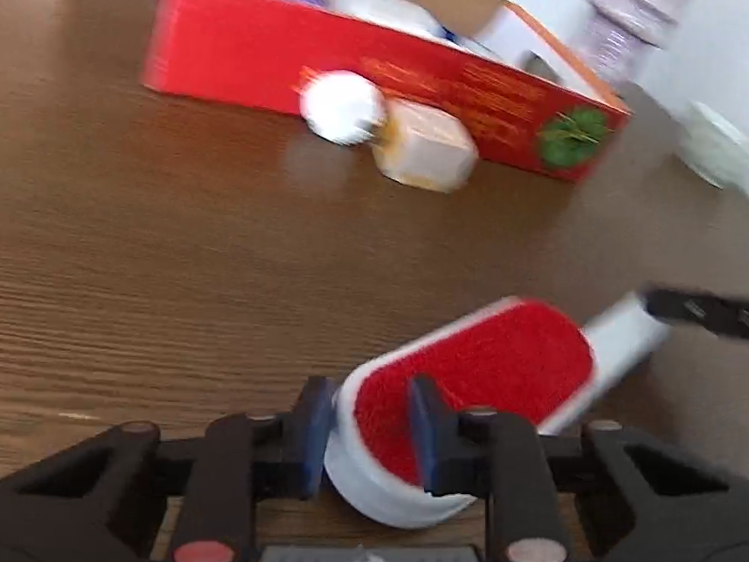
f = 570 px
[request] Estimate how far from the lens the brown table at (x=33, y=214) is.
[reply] 0.200 m
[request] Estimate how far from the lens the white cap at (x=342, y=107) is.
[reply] 0.308 m
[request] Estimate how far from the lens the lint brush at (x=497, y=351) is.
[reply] 0.193 m
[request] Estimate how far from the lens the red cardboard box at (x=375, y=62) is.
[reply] 0.308 m
